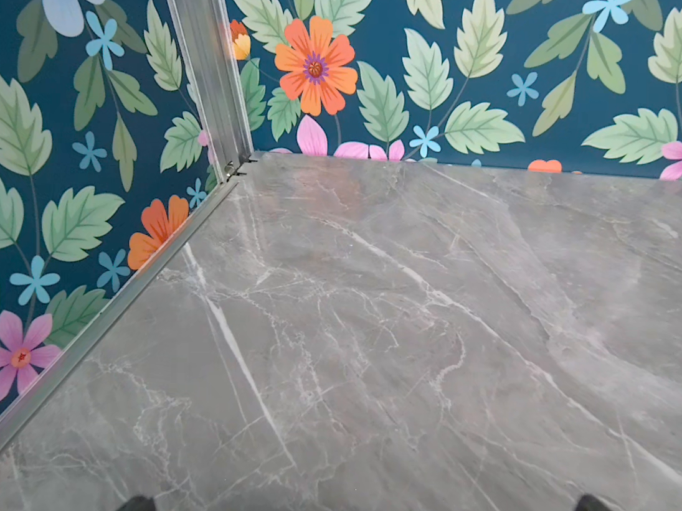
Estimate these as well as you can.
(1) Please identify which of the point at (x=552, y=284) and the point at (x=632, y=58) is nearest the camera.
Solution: the point at (x=552, y=284)
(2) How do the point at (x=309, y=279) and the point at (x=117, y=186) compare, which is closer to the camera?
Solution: the point at (x=309, y=279)
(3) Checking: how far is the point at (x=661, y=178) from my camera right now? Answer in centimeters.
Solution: roughly 38.7 cm
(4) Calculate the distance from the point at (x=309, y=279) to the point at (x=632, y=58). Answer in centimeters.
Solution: roughly 32.4 cm
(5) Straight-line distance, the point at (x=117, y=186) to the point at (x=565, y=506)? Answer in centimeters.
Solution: roughly 36.9 cm
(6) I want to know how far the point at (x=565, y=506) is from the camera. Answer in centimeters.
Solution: roughly 16.6 cm
